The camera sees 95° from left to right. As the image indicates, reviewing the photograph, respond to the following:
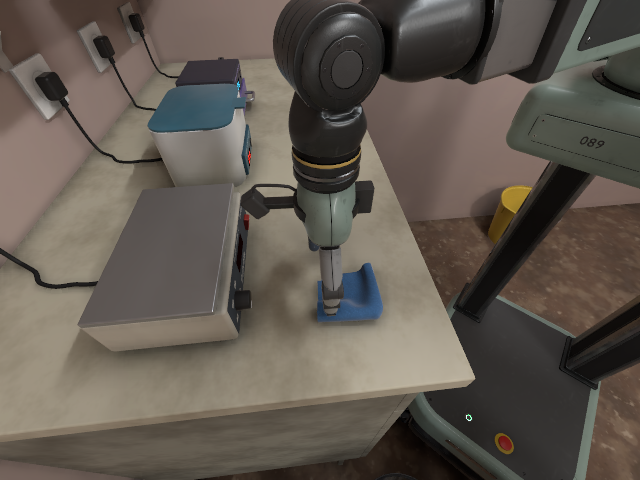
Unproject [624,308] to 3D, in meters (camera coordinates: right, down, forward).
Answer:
(0.837, 0.188, 0.804)

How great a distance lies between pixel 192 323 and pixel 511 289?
1569 millimetres

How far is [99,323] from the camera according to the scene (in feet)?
0.915

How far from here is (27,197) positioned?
48.2 cm

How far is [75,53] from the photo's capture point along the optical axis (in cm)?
61.9

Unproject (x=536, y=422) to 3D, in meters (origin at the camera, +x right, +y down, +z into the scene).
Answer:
(0.620, 0.523, 0.838)

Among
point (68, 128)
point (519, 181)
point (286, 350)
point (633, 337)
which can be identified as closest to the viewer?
point (286, 350)

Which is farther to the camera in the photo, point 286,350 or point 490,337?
point 490,337

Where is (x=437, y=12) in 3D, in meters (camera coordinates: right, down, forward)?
(0.071, -0.137, 0.177)

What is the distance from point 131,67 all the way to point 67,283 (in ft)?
2.400

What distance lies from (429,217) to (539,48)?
1.618m

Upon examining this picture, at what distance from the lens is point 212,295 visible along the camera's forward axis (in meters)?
0.297

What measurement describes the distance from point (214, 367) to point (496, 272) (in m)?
0.855

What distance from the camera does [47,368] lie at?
0.330m

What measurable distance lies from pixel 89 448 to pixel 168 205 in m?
0.364

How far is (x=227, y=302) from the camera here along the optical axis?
0.309 m

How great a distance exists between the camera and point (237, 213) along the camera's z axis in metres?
0.400

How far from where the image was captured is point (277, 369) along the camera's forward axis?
0.327 metres

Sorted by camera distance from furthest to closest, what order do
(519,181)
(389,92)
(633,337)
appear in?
(519,181)
(389,92)
(633,337)

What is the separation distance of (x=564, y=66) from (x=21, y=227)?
716mm

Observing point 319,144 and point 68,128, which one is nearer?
point 319,144

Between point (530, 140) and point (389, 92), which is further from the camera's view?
point (389, 92)

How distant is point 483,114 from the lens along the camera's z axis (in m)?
1.299
